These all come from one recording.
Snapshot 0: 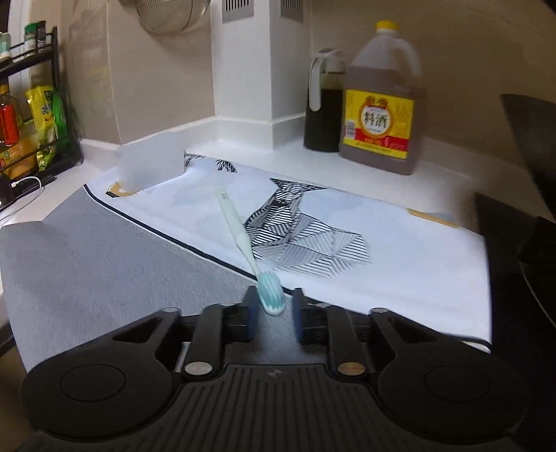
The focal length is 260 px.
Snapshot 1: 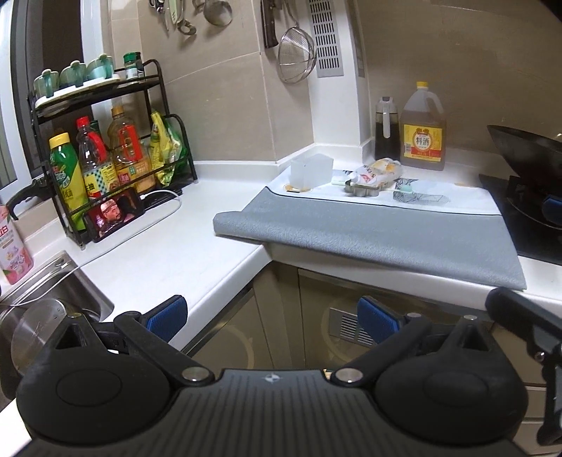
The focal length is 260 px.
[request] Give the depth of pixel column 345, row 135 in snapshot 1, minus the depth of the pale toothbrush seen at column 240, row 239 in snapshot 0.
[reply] 48.4 cm
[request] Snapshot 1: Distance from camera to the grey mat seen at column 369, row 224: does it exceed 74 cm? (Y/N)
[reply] N
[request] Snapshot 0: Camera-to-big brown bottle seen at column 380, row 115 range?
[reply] About 35.5 cm
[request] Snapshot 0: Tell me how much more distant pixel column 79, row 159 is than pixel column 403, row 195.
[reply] About 18.2 cm
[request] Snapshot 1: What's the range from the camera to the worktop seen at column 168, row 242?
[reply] About 47.2 cm
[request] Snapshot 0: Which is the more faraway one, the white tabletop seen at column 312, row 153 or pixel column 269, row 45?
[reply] The white tabletop seen at column 312, row 153
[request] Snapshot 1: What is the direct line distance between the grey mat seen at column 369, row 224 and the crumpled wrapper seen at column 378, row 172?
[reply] About 18.1 cm
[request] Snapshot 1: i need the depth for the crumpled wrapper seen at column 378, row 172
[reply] About 53.1 cm
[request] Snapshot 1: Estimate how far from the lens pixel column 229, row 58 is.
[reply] About 53.1 cm
